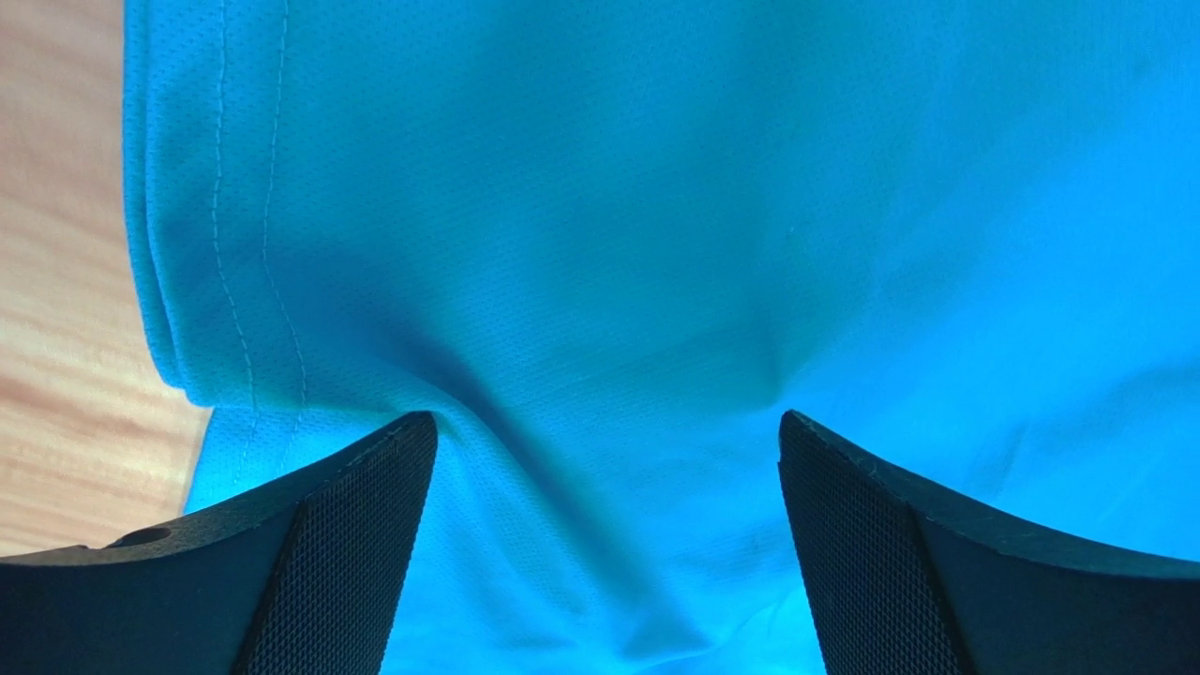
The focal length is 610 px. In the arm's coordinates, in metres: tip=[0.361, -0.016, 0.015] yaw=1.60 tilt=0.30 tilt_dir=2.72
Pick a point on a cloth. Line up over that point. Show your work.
Cloth: pixel (606, 228)
Going straight down, the gripper lands at: (605, 420)
Gap right in the image ≈ 0.000 m
Gap up in the image ≈ 0.049 m
Image right, in the arm's axes = (cos(yaw), sin(yaw)) = (cos(1.60), sin(1.60)) = (-0.029, 1.000)
Image up, in the arm's axes = (-sin(yaw), cos(yaw)) = (-1.000, -0.029)
Move = gap right * image right + gap up * image up = 0.000 * (-0.029, 1.000) + 0.049 * (-1.000, -0.029) = (-0.049, -0.001) m
Goal = tip + move = (0.361, -0.016) + (-0.049, -0.001) = (0.312, -0.017) m
Length of the move = sqrt((-0.049)^2 + (-0.001)^2) = 0.049 m
Lined up before the move (within 0.02 m)? 0.049 >= 0.02, so no
